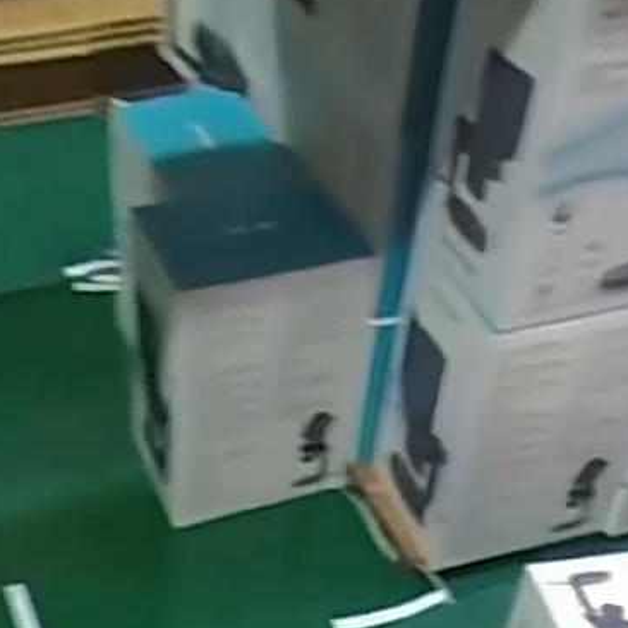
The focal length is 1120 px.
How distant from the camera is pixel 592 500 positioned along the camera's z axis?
0.821 metres

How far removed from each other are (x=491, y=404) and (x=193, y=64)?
1.684 feet

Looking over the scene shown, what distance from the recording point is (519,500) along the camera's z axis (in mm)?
789

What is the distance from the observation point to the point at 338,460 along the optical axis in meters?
0.880

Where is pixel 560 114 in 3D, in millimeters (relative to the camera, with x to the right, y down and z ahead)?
(124, -100, 578)

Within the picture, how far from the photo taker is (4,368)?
1081mm

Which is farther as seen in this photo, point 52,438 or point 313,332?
point 52,438

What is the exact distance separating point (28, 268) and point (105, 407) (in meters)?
0.326

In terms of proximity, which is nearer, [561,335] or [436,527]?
[561,335]

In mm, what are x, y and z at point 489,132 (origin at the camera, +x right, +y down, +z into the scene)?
(98, -101, 636)

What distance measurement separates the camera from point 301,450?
0.863m

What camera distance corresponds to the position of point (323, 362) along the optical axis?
0.812 m

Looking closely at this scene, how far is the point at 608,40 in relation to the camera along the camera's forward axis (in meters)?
0.552

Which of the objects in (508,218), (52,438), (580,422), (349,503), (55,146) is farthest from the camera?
(55,146)

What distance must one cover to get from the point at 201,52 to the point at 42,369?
1.121 feet

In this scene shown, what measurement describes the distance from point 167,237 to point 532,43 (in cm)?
31.9

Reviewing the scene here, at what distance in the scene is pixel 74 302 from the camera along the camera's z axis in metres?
1.081

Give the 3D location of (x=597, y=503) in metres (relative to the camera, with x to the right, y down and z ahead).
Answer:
(0.208, 0.139, 0.825)

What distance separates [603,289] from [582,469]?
0.545 feet

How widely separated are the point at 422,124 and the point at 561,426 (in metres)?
0.221

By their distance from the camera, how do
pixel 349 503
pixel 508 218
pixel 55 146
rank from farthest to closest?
pixel 55 146 → pixel 349 503 → pixel 508 218

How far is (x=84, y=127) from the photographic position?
129.9 centimetres

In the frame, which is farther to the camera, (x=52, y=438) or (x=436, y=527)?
(x=52, y=438)
